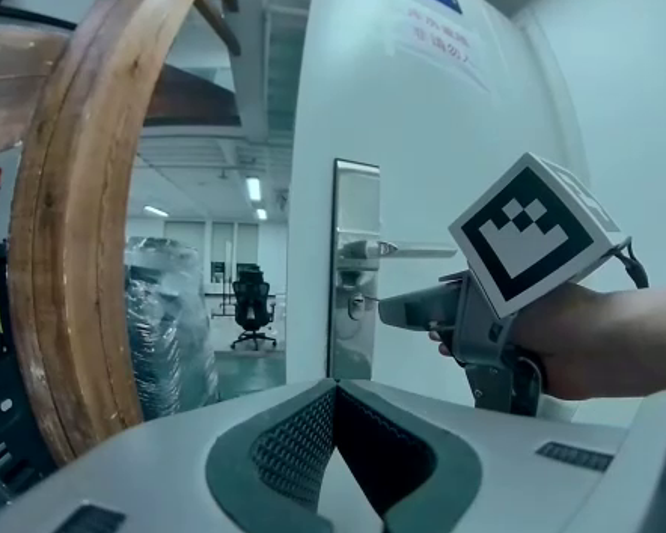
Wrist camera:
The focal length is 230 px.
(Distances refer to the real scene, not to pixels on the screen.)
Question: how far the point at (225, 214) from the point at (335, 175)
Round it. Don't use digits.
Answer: Three hundred thirty-eight centimetres.

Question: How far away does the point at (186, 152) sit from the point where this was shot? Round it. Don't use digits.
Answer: Two hundred forty-five centimetres.

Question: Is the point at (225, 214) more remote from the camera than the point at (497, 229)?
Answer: Yes.

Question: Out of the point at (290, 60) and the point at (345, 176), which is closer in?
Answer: The point at (345, 176).

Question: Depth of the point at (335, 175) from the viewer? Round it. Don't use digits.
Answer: Thirty centimetres.

